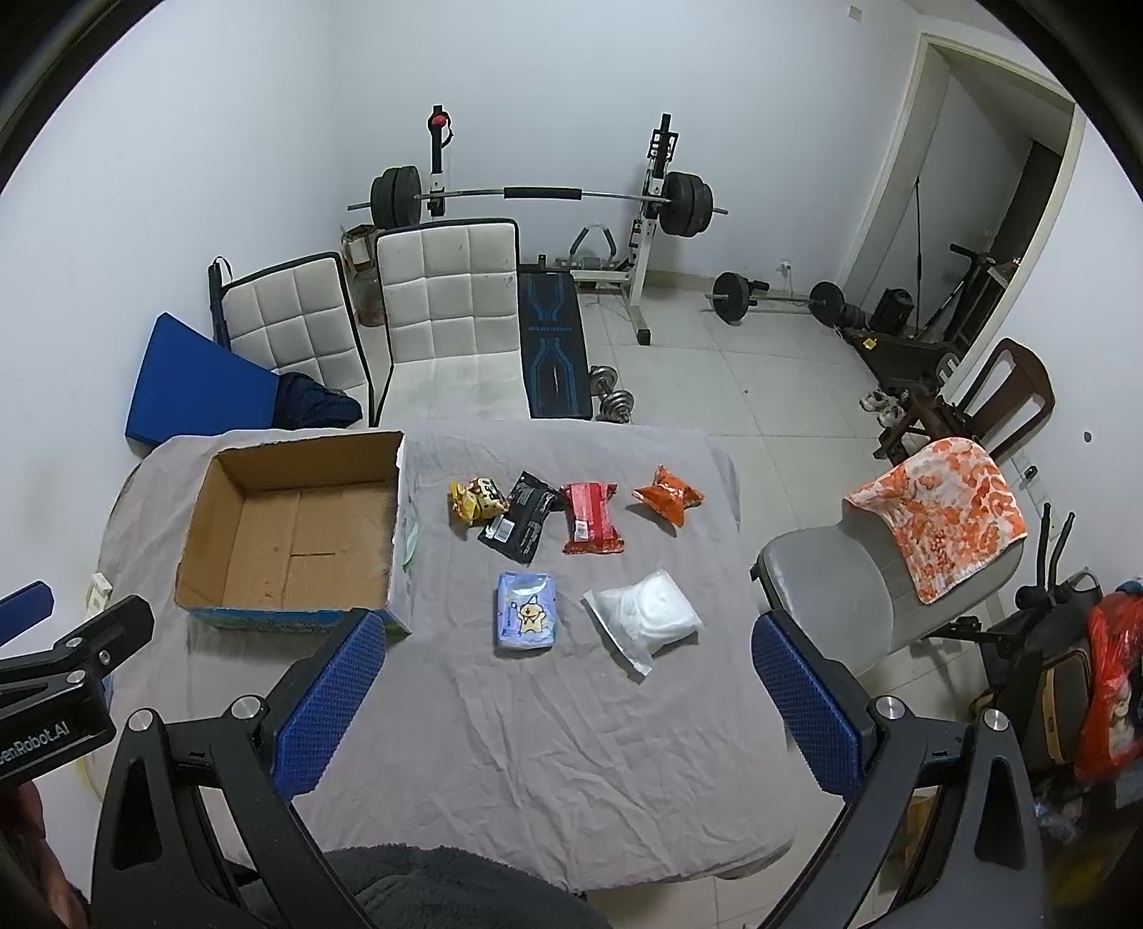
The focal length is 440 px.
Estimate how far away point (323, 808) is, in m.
0.371
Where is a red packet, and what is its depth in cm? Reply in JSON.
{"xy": [590, 519], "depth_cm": 61.8}
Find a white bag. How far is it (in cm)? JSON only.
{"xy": [647, 615], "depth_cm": 52.2}
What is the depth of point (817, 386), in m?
2.081
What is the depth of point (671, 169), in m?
1.814
